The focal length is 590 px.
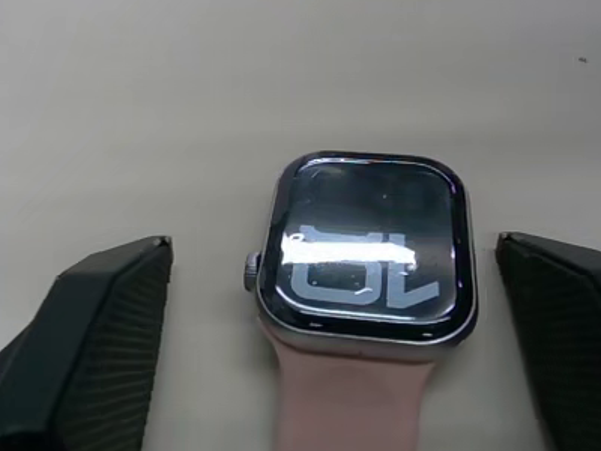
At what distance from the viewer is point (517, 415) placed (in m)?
0.093

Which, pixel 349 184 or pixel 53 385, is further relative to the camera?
pixel 349 184

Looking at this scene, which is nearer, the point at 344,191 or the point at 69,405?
the point at 69,405

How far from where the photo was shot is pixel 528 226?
11.0 cm

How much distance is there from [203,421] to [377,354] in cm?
3.0

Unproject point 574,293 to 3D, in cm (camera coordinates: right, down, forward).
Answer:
(3.5, 0.9, 7.6)

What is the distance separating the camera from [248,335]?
0.322ft

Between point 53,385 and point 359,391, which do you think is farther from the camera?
point 359,391

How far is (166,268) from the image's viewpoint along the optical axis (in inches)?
3.75

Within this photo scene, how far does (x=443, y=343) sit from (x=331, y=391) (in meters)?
0.017

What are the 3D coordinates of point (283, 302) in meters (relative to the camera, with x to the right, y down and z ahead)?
(-0.003, 0.011, 0.084)

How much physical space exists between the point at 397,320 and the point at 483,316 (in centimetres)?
1.8

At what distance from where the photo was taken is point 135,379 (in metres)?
0.077

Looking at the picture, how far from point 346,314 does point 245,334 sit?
2.2cm

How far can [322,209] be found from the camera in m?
0.095

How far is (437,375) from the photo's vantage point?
0.292ft

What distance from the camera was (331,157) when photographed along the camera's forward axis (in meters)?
0.107

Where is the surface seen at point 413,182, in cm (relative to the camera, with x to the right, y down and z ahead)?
(1.9, -0.7, 9.9)

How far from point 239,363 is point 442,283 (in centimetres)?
3.5

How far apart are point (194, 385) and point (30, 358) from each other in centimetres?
3.6

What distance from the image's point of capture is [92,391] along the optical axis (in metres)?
0.064
